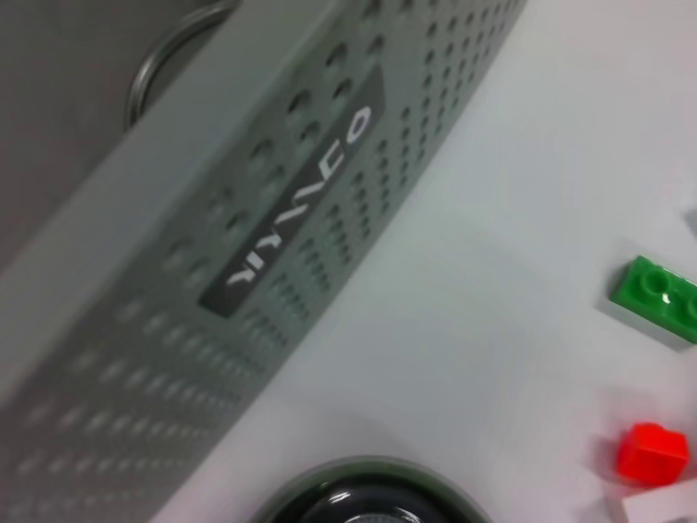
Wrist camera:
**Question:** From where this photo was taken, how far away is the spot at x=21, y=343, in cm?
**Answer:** Roughly 7.5 cm from the viewpoint.

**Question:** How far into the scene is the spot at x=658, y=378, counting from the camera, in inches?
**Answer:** Somewhere near 8.7 in.

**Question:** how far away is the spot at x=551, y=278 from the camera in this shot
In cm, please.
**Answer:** I'd say 23.4 cm.

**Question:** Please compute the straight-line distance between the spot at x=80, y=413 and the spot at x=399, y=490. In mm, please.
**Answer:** They're about 110 mm apart.

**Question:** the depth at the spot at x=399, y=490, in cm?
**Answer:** It's about 19.3 cm away.

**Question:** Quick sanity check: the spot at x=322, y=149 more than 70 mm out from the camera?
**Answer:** yes

